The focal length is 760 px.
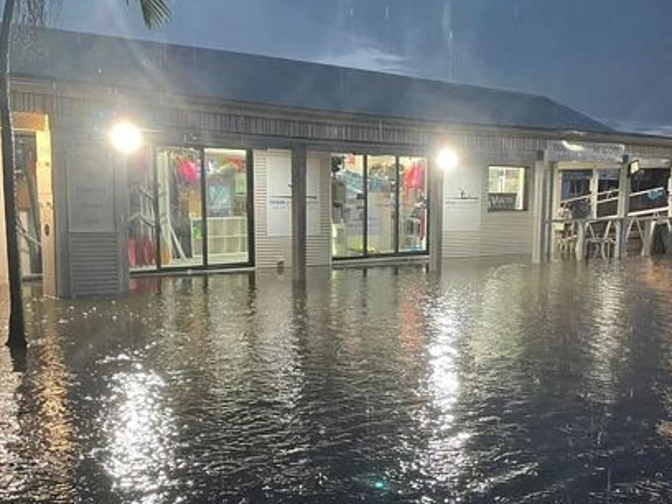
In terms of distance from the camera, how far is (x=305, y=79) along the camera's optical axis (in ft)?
68.5

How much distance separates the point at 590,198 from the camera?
75.1 ft

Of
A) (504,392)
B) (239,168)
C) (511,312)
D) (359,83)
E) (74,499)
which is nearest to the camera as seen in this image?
(74,499)

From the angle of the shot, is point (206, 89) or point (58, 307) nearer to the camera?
point (58, 307)

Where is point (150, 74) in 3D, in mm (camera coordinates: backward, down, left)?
(-16793, -3743, 3889)

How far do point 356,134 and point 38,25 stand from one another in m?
7.47

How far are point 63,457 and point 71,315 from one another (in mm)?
6021

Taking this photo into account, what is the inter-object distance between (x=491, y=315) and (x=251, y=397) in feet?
17.5

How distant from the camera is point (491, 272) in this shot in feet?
54.9

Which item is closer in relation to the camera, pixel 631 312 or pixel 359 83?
pixel 631 312

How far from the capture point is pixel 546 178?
19606 mm

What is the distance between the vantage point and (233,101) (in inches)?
548

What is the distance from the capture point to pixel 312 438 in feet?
19.2

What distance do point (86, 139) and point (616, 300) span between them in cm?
921

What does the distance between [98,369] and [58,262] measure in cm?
536

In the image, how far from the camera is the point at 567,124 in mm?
23102

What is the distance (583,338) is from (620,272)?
7896 mm

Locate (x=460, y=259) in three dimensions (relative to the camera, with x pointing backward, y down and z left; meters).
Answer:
(-19.51, 0.19, -3.21)

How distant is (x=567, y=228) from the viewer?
2059 centimetres

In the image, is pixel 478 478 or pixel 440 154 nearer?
pixel 478 478

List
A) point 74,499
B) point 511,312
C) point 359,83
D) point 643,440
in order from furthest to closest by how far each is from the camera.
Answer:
point 359,83 → point 511,312 → point 643,440 → point 74,499

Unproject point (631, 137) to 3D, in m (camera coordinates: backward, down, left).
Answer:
(-20.12, -3.10, -7.98)

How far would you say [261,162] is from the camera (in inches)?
651
